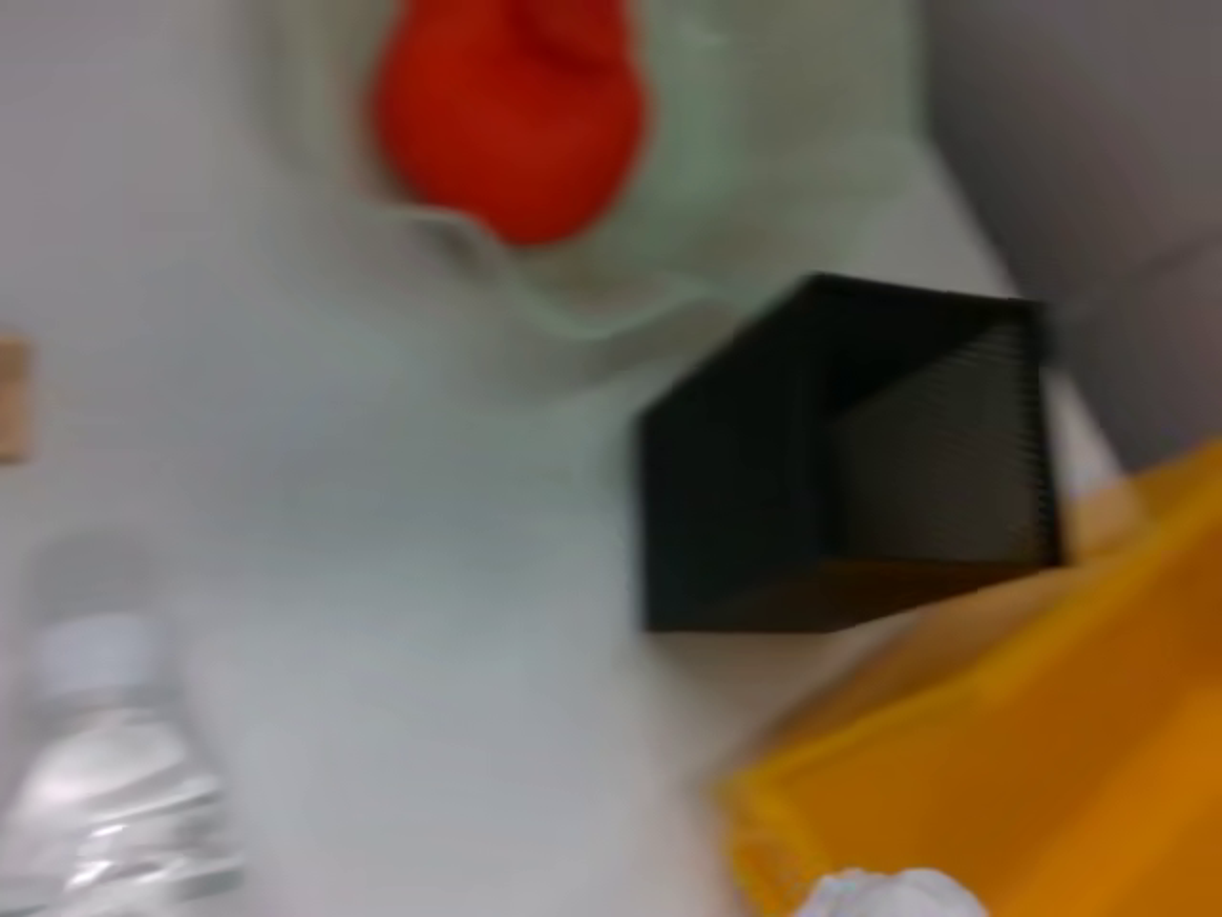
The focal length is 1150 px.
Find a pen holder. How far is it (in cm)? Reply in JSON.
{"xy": [839, 461], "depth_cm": 39.0}
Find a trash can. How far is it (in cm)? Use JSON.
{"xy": [1068, 763], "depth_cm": 40.2}
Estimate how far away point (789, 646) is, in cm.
37.4
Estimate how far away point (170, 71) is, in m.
0.351
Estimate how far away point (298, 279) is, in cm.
34.8
